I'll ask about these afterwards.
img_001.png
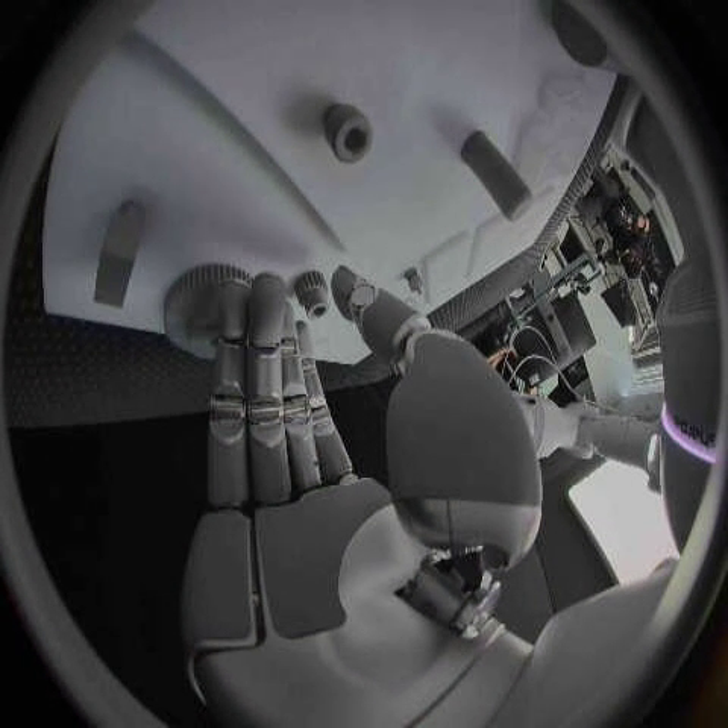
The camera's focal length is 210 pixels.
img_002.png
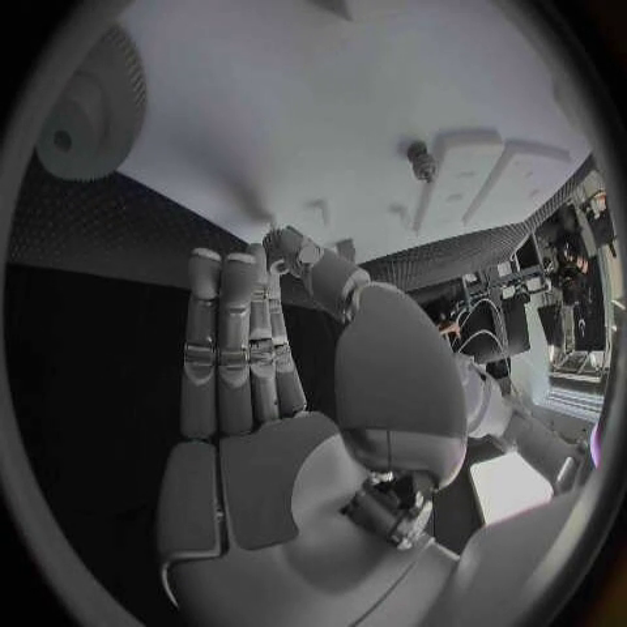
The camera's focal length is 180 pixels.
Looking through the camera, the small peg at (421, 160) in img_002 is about seventy-five millimetres away.
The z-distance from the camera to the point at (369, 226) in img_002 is one hundred sixty millimetres.
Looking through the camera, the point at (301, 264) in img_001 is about one hundred eighteen millimetres away.
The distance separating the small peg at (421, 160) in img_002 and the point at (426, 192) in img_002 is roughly forty-seven millimetres.
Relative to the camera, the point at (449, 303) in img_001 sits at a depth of three hundred fifty millimetres.
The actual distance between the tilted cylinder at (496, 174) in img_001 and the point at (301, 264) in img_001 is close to one hundred twelve millimetres.
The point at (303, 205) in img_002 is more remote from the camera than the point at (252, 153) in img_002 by forty-seven millimetres.
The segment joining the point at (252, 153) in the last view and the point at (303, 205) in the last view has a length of fifty-four millimetres.
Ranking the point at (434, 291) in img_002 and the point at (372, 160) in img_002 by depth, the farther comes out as the point at (434, 291) in img_002.
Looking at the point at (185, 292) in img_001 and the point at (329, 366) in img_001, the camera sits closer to the point at (185, 292) in img_001.
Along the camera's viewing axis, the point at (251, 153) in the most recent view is seventy-five millimetres out.
